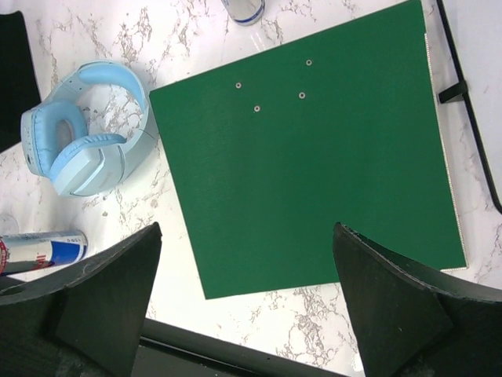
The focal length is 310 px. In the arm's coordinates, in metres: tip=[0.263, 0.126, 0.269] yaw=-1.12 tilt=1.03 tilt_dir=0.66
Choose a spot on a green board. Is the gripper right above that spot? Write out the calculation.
Green board: at (349, 153)
Where the gripper would land: (308, 229)
Error right in the picture: about 0.049 m
Error up in the picture: about 0.084 m
Picture right, in the arm's axes = (cos(yaw), sin(yaw)) = (cos(-1.12), sin(-1.12)) = (0.436, -0.900)
Picture up, in the arm's axes = (-sin(yaw), cos(yaw)) = (0.900, 0.436)
Move = error right * picture right + error up * picture up = 0.049 * (0.436, -0.900) + 0.084 * (0.900, 0.436) = (0.097, -0.007) m
Goal = tip + move = (0.263, 0.126) + (0.097, -0.007) = (0.360, 0.119) m
Distance to move = sqrt(0.097^2 + (-0.007)^2) = 0.097 m
Lined up (within 0.02 m)? 0.097 >= 0.02, so no
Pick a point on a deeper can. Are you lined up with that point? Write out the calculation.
Deeper can: at (30, 251)
Where the gripper would land: (308, 229)
Error right in the picture: about -0.361 m
Error up in the picture: about -0.028 m
Picture right, in the arm's axes = (cos(yaw), sin(yaw)) = (cos(-1.12), sin(-1.12)) = (0.436, -0.900)
Picture up, in the arm's axes = (-sin(yaw), cos(yaw)) = (0.900, 0.436)
Move = error right * picture right + error up * picture up = -0.361 * (0.436, -0.900) + (-0.028) * (0.900, 0.436) = (-0.183, 0.313) m
Goal = tip + move = (0.263, 0.126) + (-0.183, 0.313) = (0.080, 0.439) m
Distance to move = sqrt((-0.183)^2 + 0.313^2) = 0.363 m
Lined up (within 0.02 m)? 0.363 >= 0.02, so no
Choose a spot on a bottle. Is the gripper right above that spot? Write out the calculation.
Bottle: at (245, 12)
Where the gripper would land: (308, 229)
Error right in the picture: about -0.074 m
Error up in the picture: about 0.290 m
Picture right, in the arm's axes = (cos(yaw), sin(yaw)) = (cos(-1.12), sin(-1.12)) = (0.436, -0.900)
Picture up, in the arm's axes = (-sin(yaw), cos(yaw)) = (0.900, 0.436)
Move = error right * picture right + error up * picture up = -0.074 * (0.436, -0.900) + 0.290 * (0.900, 0.436) = (0.229, 0.193) m
Goal = tip + move = (0.263, 0.126) + (0.229, 0.193) = (0.492, 0.319) m
Distance to move = sqrt(0.229^2 + 0.193^2) = 0.299 m
Lined up (within 0.02 m)? 0.299 >= 0.02, so no
